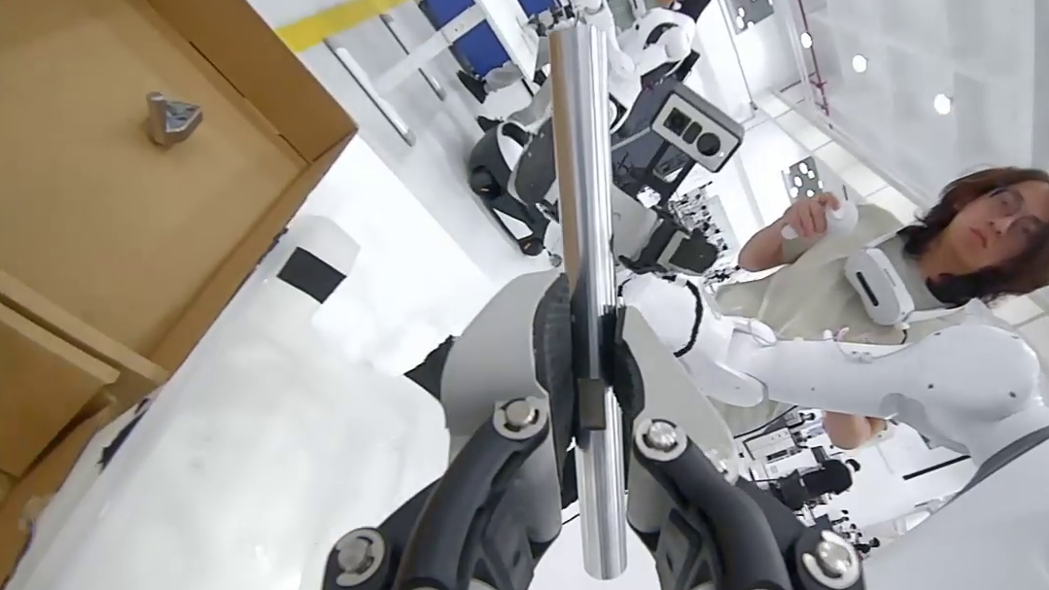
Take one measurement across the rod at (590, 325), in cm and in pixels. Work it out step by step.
Real span ≈ 15.2 cm
Opposite edges: (576, 21), (602, 580)
Span in pixels = sqrt((602 - 576)^2 + (580 - 21)^2) = 560 px
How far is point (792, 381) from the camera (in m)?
0.599
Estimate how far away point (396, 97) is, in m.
2.147
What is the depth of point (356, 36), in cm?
203.7
